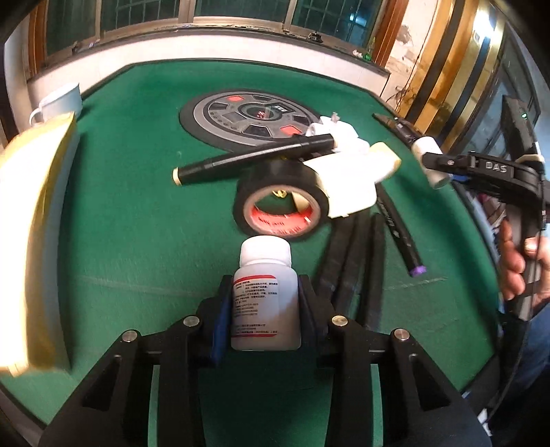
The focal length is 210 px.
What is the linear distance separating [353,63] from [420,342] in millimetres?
1497

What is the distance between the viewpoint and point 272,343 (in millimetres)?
84

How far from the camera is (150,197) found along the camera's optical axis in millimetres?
155

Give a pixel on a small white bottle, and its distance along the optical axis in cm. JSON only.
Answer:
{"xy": [265, 296], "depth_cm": 9.3}

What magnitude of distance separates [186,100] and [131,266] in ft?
0.90

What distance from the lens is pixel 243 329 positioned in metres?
0.09

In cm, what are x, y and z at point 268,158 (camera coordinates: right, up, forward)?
(0.4, 5.8, 17.6)

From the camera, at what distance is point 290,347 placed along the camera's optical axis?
0.09 meters

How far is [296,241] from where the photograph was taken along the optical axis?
0.514ft

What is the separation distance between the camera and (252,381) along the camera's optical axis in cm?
9.5

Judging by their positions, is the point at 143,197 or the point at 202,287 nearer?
the point at 202,287

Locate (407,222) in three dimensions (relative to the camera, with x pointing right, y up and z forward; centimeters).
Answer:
(16.4, 0.4, 20.2)

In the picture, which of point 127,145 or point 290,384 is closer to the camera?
point 290,384

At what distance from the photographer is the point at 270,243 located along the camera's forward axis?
112 millimetres

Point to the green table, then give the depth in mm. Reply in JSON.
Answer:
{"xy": [138, 213], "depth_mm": 144}

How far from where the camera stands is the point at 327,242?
16.0 centimetres

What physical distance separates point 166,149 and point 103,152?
0.08 m

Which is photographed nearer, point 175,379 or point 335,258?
point 175,379

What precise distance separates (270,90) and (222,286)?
393mm

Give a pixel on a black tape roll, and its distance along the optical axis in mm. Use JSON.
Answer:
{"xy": [282, 206], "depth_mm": 175}
